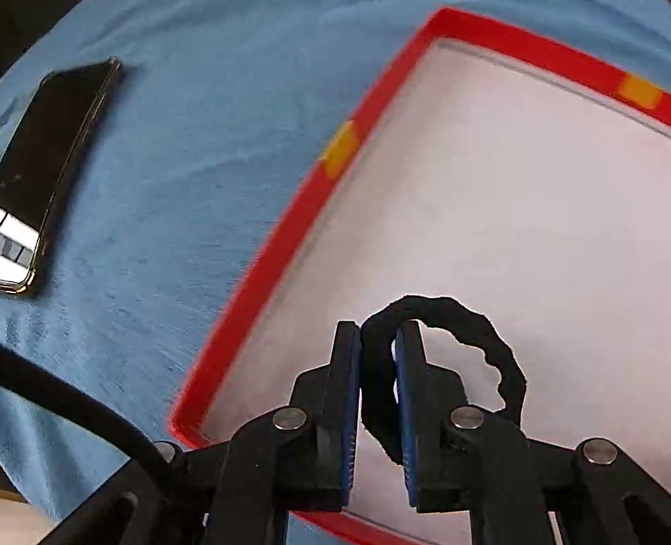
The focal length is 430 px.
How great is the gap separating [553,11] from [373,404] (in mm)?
328

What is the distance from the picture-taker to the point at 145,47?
250 millimetres

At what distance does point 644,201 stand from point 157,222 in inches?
9.83

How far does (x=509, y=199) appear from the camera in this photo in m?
0.18

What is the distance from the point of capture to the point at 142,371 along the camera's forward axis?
0.17 meters

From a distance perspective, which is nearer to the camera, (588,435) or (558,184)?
(588,435)

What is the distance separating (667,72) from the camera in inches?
9.10

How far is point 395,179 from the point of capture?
192 mm

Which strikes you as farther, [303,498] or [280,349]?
[280,349]

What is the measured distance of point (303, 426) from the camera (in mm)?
81

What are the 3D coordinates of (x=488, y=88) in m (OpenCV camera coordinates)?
(0.087, -0.105, 0.219)

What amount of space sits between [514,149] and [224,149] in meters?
0.15

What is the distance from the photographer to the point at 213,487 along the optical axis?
70 millimetres

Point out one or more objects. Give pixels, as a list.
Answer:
- black hair tie [504,350]

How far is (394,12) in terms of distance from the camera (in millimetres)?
256

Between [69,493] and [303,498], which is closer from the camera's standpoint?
[303,498]

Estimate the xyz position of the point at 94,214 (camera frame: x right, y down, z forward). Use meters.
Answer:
(-0.126, -0.026, 0.196)

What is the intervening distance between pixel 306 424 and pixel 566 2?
1.235ft
